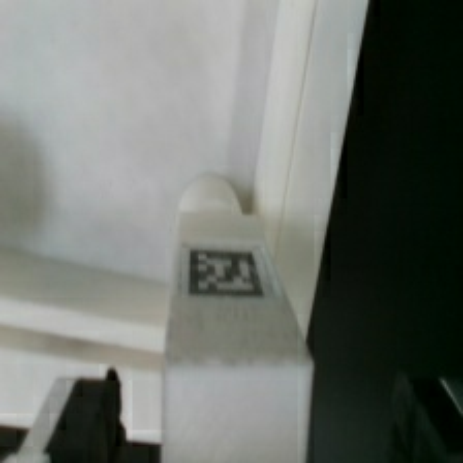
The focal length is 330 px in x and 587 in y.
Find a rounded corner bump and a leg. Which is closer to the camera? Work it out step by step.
Rounded corner bump: pixel (213, 197), depth ≈ 14.1 cm
Leg: pixel (228, 342), depth ≈ 7.1 cm
Comparison: 7.1 < 14.1
Closer to the camera: leg
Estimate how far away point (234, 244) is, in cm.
10.8
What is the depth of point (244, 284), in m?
0.089
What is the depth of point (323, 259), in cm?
17.5
